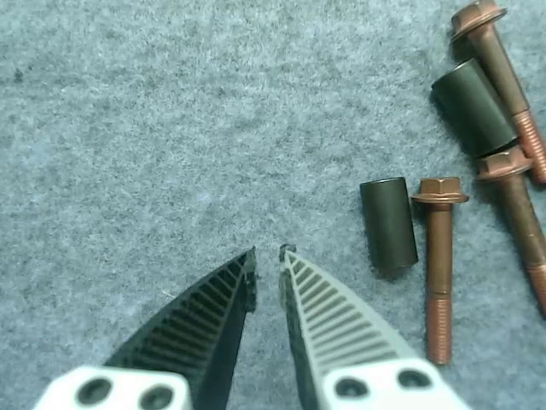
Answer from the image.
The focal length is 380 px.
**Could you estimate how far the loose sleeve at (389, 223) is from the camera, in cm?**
14.6 cm

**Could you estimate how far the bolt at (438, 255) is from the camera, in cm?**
15.0 cm

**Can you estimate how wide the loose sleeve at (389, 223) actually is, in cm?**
1.7 cm

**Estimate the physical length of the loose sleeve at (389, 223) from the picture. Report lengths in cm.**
3.4 cm

